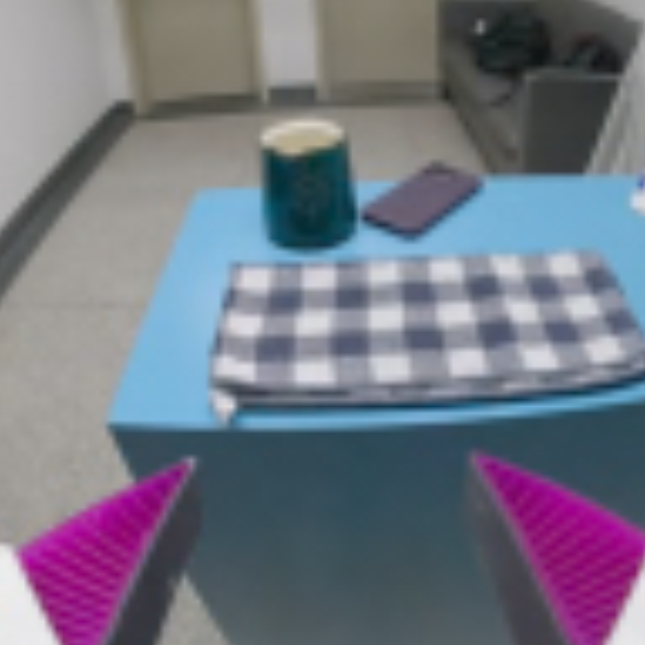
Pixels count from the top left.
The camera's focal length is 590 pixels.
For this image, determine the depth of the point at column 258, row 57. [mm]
3638 millimeters
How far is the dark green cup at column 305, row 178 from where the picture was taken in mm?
597 millimeters
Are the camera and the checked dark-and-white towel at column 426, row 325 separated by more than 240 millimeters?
yes
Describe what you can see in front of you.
A blue table stands in front of my magenta-tipped gripper, holding a folded checked cloth, a dark green cup and a flat dark object that looks like a phone. Behind it is a room with a pale floor, white walls, beige doors and a grey sofa with dark items on it.
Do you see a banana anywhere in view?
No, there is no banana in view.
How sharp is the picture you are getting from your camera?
Blurry and low in resolution.
